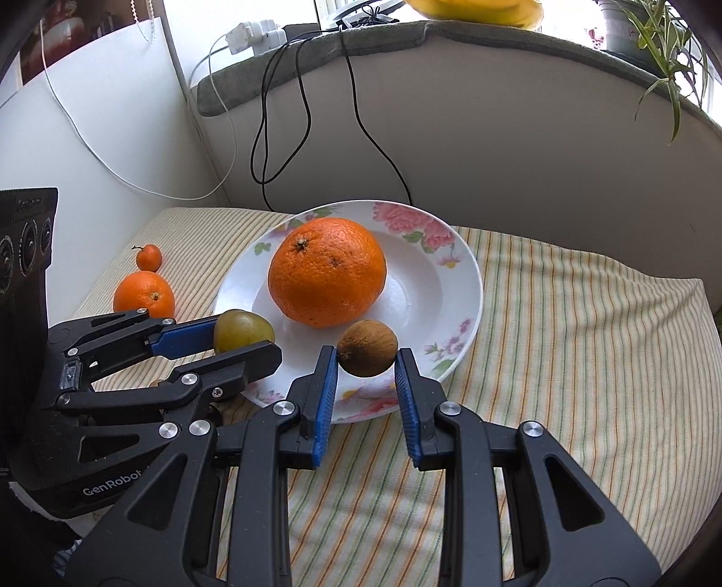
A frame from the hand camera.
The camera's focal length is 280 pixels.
Q1. What's the camera depth reading for the striped cloth seen at (564, 316)?
a: 237 mm b: 351 mm c: 160 mm
A1. c

Q2. What's the camera depth reading for the surface at (404, 378)?
a: 38 mm b: 24 mm c: 61 mm d: 98 mm
A2. d

Q3. What's the camera depth reading for the surface at (180, 430)?
a: 208 mm b: 62 mm c: 34 mm d: 113 mm
A3. b

Q4. What's the camera depth reading for the surface at (561, 274)?
a: 805 mm b: 1695 mm c: 382 mm d: 181 mm
A4. d

Q5. What's the camera depth reading for the small brown fruit seen at (367, 348)?
a: 112 mm b: 68 mm c: 301 mm d: 184 mm
A5. a

Q6. What's the camera depth reading for the surface at (256, 335)?
a: 271 mm b: 125 mm
A6. b

